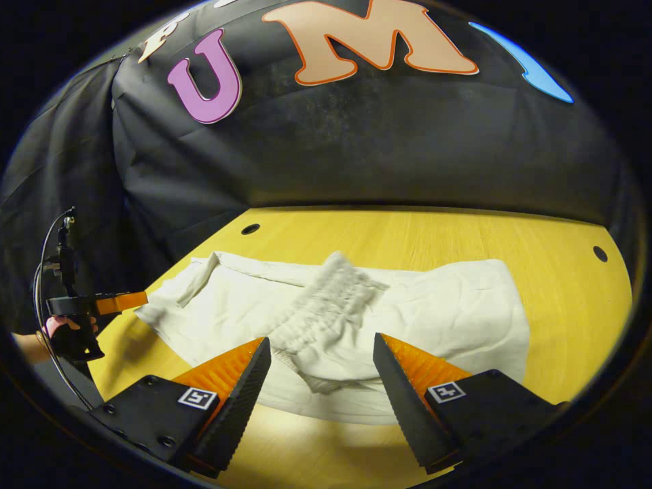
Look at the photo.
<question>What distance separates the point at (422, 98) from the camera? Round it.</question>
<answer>Estimated at 27cm.</answer>
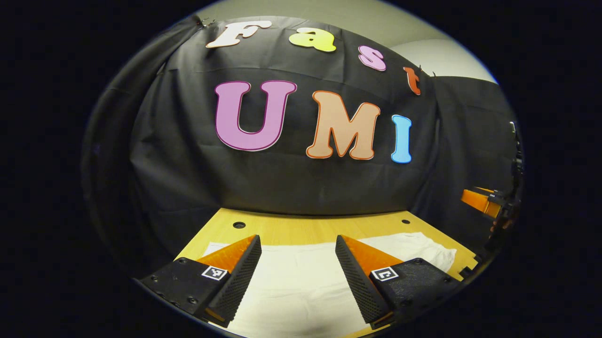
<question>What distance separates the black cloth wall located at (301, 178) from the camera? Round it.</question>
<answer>Estimated at 61cm.</answer>
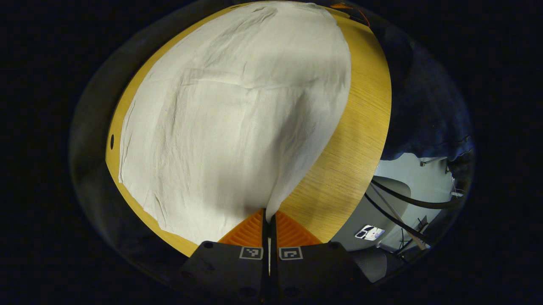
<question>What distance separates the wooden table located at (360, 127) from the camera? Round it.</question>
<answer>Estimated at 11cm.</answer>
